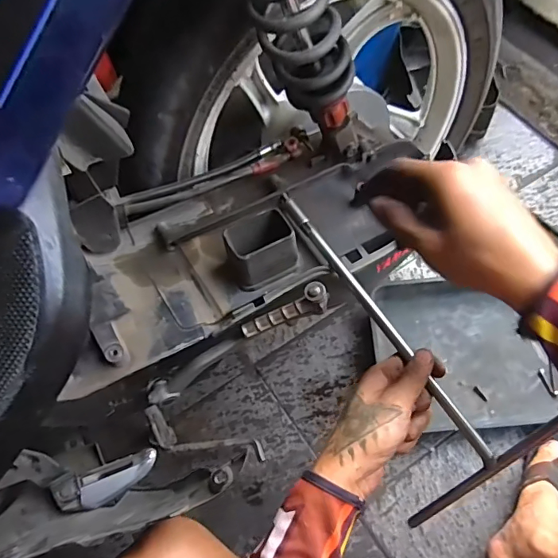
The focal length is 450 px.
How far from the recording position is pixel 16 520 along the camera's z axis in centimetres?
44.9

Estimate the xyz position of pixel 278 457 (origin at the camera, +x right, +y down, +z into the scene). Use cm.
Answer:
(0.0, 28.9, 69.2)

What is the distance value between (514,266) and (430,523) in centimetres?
51.7

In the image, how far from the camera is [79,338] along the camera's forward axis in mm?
297

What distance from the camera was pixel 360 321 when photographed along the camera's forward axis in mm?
802

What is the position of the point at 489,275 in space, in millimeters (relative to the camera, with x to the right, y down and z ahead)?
(128, -1, 263)

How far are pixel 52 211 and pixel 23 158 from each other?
0.122ft

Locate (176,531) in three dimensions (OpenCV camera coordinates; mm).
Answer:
(-85, 213, 362)

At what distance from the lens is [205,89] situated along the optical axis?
0.42 metres

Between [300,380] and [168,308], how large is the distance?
15.80 inches

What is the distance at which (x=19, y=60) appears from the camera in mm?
239

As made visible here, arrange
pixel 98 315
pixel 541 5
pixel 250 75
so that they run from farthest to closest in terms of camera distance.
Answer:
pixel 541 5, pixel 250 75, pixel 98 315

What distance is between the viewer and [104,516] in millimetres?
405

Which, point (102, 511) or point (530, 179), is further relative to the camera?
point (530, 179)

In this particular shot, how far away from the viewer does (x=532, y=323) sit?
25.5 cm

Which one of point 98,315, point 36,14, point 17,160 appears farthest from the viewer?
point 98,315

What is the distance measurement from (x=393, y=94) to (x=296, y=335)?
0.61m

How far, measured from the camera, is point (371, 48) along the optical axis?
1.03 metres

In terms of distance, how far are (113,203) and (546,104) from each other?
1031mm

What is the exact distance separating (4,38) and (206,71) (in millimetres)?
201

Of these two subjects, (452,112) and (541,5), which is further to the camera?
(541,5)

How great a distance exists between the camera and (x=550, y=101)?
104.9 cm

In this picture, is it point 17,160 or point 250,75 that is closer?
point 17,160
